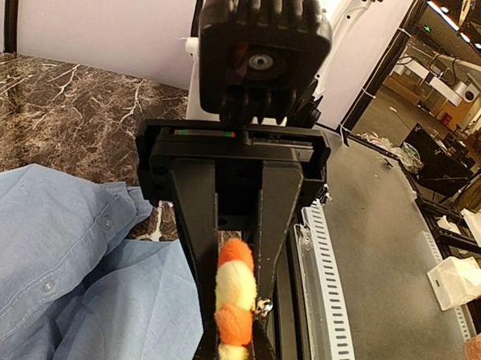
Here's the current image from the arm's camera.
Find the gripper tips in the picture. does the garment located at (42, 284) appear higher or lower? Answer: Higher.
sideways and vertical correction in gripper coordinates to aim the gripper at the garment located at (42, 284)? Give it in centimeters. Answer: 12.2 cm to the left / 3.1 cm down.
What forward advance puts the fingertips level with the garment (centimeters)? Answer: About 4.7 cm.
